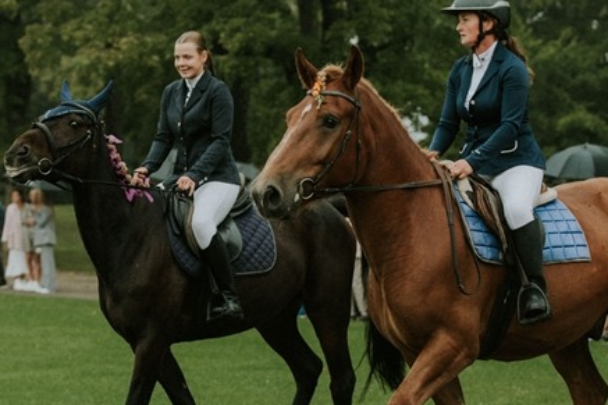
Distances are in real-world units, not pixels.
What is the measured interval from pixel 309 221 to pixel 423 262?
377cm

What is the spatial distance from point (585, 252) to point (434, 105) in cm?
3034

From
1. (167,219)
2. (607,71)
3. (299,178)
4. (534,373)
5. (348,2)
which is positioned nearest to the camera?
(299,178)

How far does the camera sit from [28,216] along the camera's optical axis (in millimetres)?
36056

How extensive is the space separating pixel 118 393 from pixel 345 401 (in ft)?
22.8

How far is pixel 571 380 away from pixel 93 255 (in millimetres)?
3303

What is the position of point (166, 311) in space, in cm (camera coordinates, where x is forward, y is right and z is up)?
(1151, -94, -74)

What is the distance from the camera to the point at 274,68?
1599 inches

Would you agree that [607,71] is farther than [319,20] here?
Yes

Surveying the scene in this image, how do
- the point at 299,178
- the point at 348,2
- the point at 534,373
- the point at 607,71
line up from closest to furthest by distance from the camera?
the point at 299,178
the point at 534,373
the point at 348,2
the point at 607,71

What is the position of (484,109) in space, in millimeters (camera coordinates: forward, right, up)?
(9975, 1068, 550)

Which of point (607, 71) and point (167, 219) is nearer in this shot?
point (167, 219)

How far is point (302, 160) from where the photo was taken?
894cm

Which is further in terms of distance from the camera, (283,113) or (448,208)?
(283,113)

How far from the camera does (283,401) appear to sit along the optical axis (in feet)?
58.5

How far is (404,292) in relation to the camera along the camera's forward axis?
926cm

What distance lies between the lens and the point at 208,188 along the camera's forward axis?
1207 cm

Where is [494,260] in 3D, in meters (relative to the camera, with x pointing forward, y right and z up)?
(9.63, 1.09, -0.33)

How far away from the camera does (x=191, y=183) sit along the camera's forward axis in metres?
11.7

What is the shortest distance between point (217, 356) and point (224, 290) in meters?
11.2

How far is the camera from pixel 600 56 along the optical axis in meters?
54.5

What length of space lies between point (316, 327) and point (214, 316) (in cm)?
118

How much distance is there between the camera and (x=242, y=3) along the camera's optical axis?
38547mm
